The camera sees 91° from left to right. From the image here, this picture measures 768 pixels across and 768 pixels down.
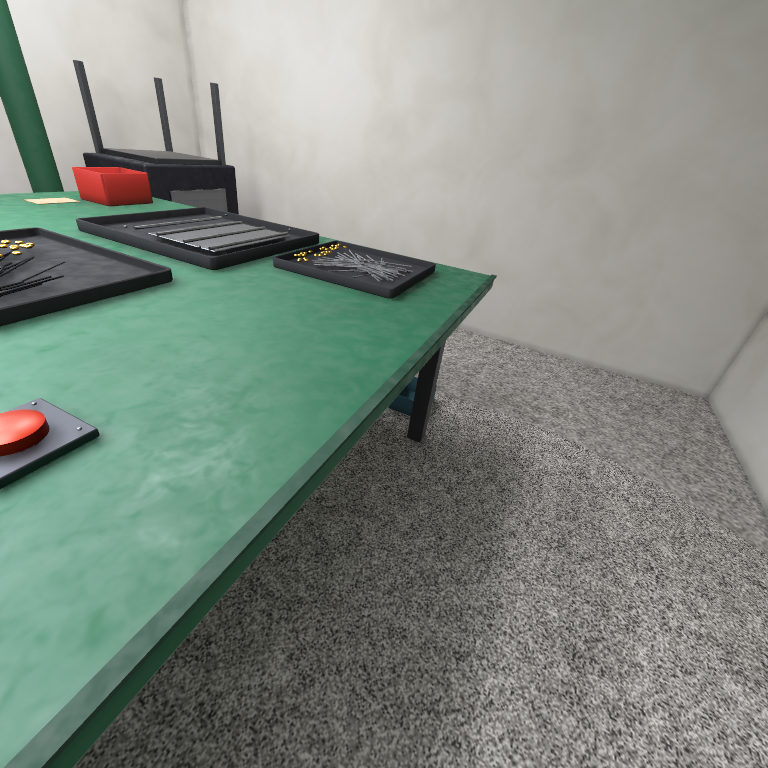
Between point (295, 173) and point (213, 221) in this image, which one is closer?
point (213, 221)

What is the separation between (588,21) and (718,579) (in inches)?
102.75

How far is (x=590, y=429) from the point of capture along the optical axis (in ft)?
6.591

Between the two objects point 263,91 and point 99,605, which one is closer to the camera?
point 99,605

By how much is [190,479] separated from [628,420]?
231.5 centimetres

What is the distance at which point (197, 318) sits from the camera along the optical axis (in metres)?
0.829

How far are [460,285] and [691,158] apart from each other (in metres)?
1.769

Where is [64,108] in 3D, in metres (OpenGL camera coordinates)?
(-2.011, 1.734, -2.388)

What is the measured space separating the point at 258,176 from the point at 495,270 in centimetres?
210.7

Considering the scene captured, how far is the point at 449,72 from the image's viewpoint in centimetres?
228.3

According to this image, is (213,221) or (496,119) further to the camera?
(496,119)

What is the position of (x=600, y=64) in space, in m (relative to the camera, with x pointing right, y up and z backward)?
(1.134, 1.674, -1.988)

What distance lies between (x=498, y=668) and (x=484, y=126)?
2.699m

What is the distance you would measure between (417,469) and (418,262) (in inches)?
33.01

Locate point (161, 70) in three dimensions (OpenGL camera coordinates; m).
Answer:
(-1.651, 2.326, -2.815)

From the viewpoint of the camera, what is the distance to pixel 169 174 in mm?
2286

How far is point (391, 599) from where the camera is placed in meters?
1.139

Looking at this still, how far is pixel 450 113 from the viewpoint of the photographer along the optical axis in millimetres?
2373

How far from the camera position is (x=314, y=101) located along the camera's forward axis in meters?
2.696

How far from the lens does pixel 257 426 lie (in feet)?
1.810

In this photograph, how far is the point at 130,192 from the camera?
5.662ft

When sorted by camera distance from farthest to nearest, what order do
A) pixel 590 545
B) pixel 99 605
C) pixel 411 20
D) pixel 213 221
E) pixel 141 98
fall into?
1. pixel 141 98
2. pixel 411 20
3. pixel 213 221
4. pixel 590 545
5. pixel 99 605

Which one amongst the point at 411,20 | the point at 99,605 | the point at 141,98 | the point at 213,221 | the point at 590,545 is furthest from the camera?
the point at 141,98
